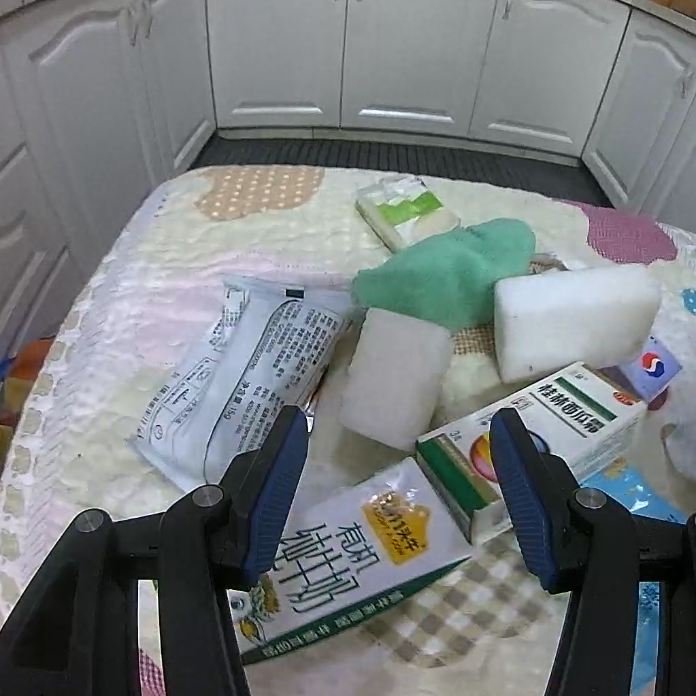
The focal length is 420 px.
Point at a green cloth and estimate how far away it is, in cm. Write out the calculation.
Position in the image: (443, 279)
Opposite edges: (436, 235), (459, 329)
Span in the image = √((459 − 436)² + (329 − 235)²) = 97 px
Real span ≈ 5.5 cm
Distance = focal length × real span / span in the image = 420 × 5.5 / 97 = 23.8 cm
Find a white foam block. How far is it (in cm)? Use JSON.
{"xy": [594, 316], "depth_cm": 19.5}
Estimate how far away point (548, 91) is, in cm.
125.3
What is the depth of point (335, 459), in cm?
19.6
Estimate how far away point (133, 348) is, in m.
0.220
